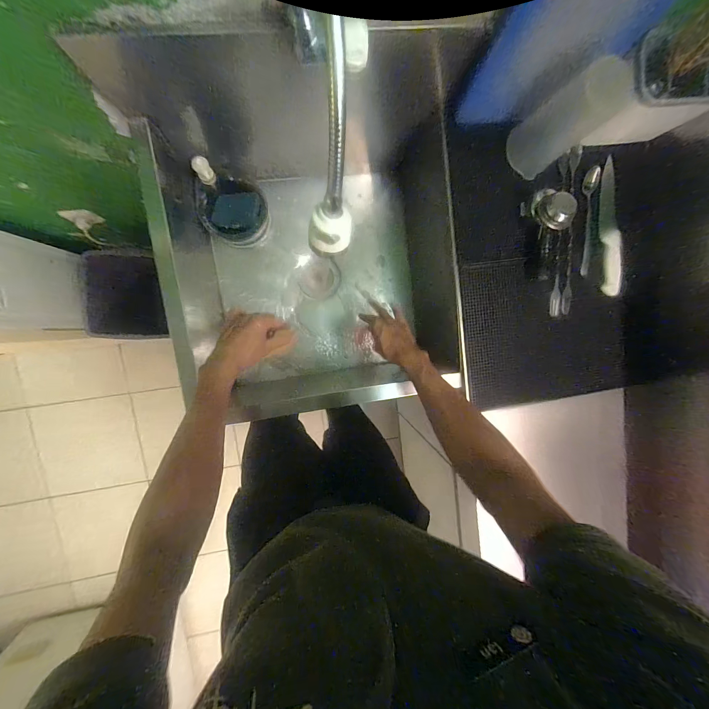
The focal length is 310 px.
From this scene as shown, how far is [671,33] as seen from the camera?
44.4 centimetres

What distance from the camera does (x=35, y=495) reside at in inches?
55.67

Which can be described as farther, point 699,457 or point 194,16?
point 699,457

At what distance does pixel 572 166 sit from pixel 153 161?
2.504ft

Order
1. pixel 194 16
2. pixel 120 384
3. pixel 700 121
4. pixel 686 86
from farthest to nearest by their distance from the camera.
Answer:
pixel 120 384 > pixel 700 121 > pixel 686 86 > pixel 194 16

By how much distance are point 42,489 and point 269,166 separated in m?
1.772

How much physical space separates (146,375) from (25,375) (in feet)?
1.441

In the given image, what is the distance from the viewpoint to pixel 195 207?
685mm

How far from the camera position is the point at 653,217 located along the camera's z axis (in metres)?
0.685

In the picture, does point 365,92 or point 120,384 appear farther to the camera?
point 120,384

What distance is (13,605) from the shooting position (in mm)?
1359

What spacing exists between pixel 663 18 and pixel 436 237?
0.453 metres

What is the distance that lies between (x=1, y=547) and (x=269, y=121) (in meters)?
2.170

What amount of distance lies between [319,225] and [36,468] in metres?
1.890

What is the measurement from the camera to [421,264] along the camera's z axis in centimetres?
83.5

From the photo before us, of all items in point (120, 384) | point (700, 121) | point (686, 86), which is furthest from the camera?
point (120, 384)

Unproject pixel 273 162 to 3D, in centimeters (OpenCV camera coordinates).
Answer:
(-19.2, -45.5, 73.9)

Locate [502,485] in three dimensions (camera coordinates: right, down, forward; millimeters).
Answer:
(178, 157, 373)

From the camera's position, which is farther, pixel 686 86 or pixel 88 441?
pixel 88 441

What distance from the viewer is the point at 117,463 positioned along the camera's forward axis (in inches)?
58.03

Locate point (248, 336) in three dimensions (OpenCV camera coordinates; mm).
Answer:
(-173, -29, 506)

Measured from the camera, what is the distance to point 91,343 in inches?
52.04

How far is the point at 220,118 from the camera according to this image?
2.092 feet
